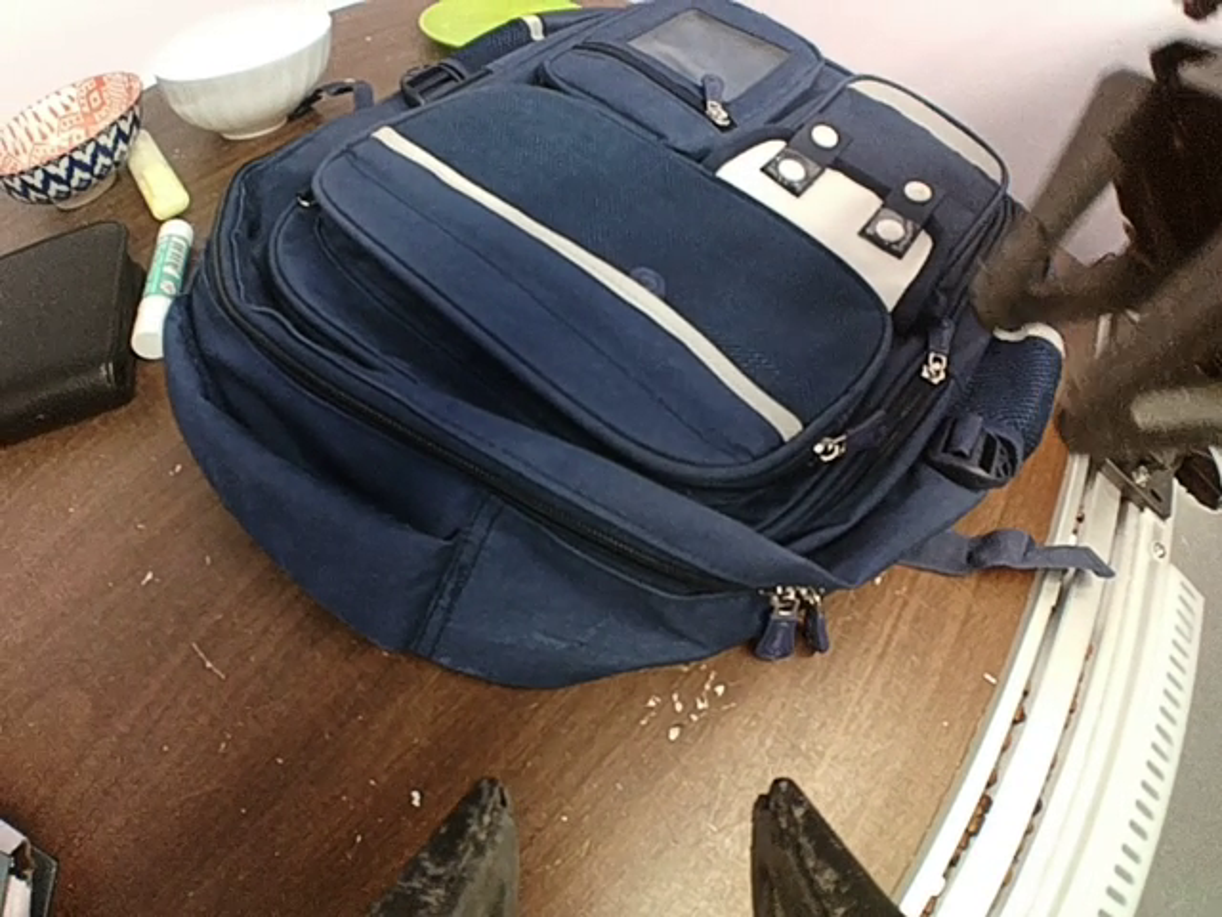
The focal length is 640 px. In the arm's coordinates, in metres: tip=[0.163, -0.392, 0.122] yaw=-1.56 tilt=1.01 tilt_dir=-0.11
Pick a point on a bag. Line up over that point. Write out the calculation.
Bag: pixel (583, 362)
Spot straight below the gripper: (572, 827)
Offset right in the image ≈ -0.009 m
Offset up in the image ≈ 0.130 m
Image right, in the arm's axes = (cos(yaw), sin(yaw)) = (cos(-1.56), sin(-1.56)) = (0.011, -1.000)
Image up, in the arm's axes = (-sin(yaw), cos(yaw)) = (1.000, 0.011)
Move = offset right * image right + offset up * image up = -0.009 * (0.011, -1.000) + 0.130 * (1.000, 0.011) = (0.130, 0.010) m
Target = tip + move = (0.163, -0.392) + (0.130, 0.010) = (0.293, -0.382) m
Distance to move = sqrt(0.130^2 + 0.010^2) = 0.130 m
Lined up before moving (within 0.02 m)? 0.130 >= 0.02, so no
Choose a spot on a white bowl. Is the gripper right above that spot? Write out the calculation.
White bowl: pixel (239, 67)
Spot straight below the gripper: (572, 827)
Offset right in the image ≈ -0.222 m
Offset up in the image ≈ 0.336 m
Image right, in the arm's axes = (cos(yaw), sin(yaw)) = (cos(-1.56), sin(-1.56)) = (0.011, -1.000)
Image up, in the arm's axes = (-sin(yaw), cos(yaw)) = (1.000, 0.011)
Move = offset right * image right + offset up * image up = -0.222 * (0.011, -1.000) + 0.336 * (1.000, 0.011) = (0.334, 0.226) m
Target = tip + move = (0.163, -0.392) + (0.334, 0.226) = (0.497, -0.166) m
Distance to move = sqrt(0.334^2 + 0.226^2) = 0.403 m
Lined up (within 0.02 m)? 0.403 >= 0.02, so no
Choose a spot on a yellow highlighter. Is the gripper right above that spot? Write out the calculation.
Yellow highlighter: pixel (163, 191)
Spot straight below the gripper: (572, 827)
Offset right in the image ≈ -0.261 m
Offset up in the image ≈ 0.284 m
Image right, in the arm's axes = (cos(yaw), sin(yaw)) = (cos(-1.56), sin(-1.56)) = (0.011, -1.000)
Image up, in the arm's axes = (-sin(yaw), cos(yaw)) = (1.000, 0.011)
Move = offset right * image right + offset up * image up = -0.261 * (0.011, -1.000) + 0.284 * (1.000, 0.011) = (0.281, 0.264) m
Target = tip + move = (0.163, -0.392) + (0.281, 0.264) = (0.444, -0.128) m
Distance to move = sqrt(0.281^2 + 0.264^2) = 0.386 m
Lined up (within 0.02 m)? 0.386 >= 0.02, so no
